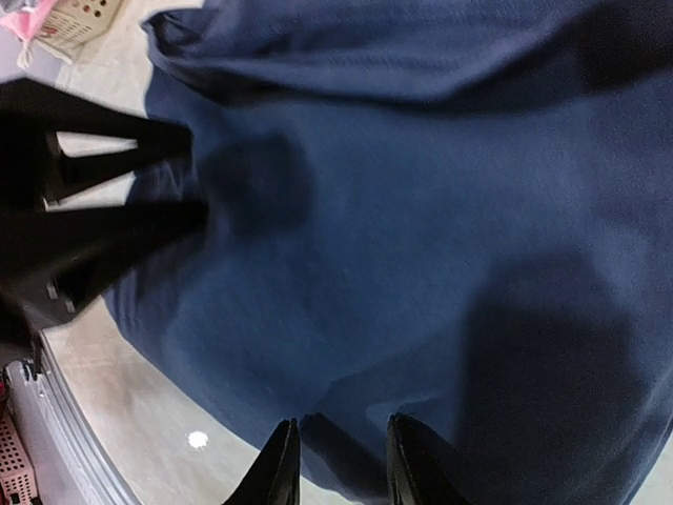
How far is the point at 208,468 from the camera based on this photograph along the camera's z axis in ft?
0.535

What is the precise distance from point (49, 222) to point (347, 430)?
11.1 centimetres

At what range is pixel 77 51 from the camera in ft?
1.156

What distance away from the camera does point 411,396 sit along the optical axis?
3.79 inches

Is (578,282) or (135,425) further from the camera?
(135,425)

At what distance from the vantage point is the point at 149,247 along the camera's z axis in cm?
12.4

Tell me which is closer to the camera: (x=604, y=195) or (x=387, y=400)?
(x=604, y=195)

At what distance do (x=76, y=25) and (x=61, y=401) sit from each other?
42.3 cm

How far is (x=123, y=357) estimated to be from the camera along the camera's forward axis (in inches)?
8.23

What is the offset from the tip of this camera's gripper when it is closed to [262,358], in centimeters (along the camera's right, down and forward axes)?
(-2.8, -1.5, 2.7)

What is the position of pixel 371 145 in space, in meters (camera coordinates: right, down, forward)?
(0.010, -0.032, 0.107)

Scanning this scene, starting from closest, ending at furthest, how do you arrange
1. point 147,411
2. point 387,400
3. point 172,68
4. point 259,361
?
point 387,400
point 259,361
point 172,68
point 147,411

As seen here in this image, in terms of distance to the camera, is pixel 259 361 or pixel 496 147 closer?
pixel 496 147

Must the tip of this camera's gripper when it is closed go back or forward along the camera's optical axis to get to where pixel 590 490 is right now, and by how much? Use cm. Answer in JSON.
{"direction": "back", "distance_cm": 2.5}

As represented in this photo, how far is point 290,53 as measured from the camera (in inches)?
4.93

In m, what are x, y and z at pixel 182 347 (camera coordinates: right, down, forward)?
(-0.066, 0.041, 0.138)

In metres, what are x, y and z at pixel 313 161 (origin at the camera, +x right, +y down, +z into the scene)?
(-0.008, -0.030, 0.117)

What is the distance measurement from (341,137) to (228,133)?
0.055 meters

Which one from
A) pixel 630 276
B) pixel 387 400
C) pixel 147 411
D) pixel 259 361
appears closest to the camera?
pixel 630 276

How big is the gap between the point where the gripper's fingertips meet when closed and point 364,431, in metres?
0.012

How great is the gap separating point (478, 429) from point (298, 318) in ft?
0.217

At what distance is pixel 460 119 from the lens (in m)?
0.093

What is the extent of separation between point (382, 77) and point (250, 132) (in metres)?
0.057

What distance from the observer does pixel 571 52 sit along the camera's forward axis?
75mm

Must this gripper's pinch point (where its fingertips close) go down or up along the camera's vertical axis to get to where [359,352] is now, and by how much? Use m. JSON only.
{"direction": "up", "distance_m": 0.022}

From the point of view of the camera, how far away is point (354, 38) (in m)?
0.113
